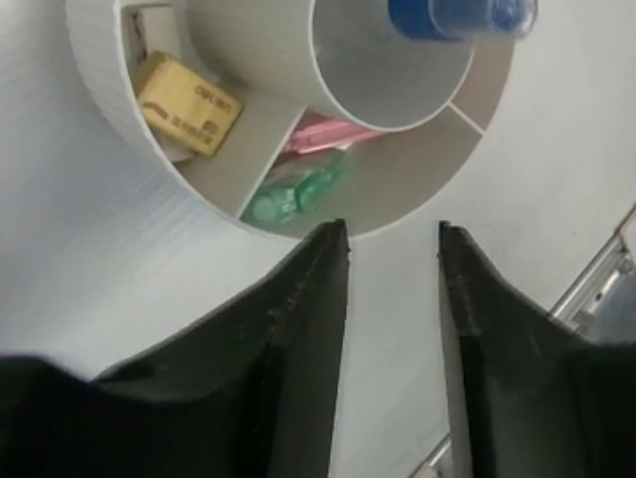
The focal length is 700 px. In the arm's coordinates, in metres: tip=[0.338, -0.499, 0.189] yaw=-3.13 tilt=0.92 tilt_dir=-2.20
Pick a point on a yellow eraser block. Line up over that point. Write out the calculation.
Yellow eraser block: pixel (185, 105)
Going straight down, the gripper lands at: (194, 158)
Error right in the image ≈ -0.003 m
Error up in the image ≈ 0.019 m
Image right, in the arm's axes = (cos(yaw), sin(yaw)) = (cos(-3.13), sin(-3.13)) = (-1.000, -0.012)
Image up, in the arm's axes = (-sin(yaw), cos(yaw)) = (0.012, -1.000)
Move = error right × image right + error up × image up = -0.003 × (-1.000, -0.012) + 0.019 × (0.012, -1.000) = (0.003, -0.019) m
Goal = tip + move = (0.338, -0.499) + (0.003, -0.019) = (0.341, -0.518) m
Length of the move = √(0.003² + (-0.019)²) = 0.019 m
Lined up before the move (within 0.02 m)? 0.019 < 0.02, so yes
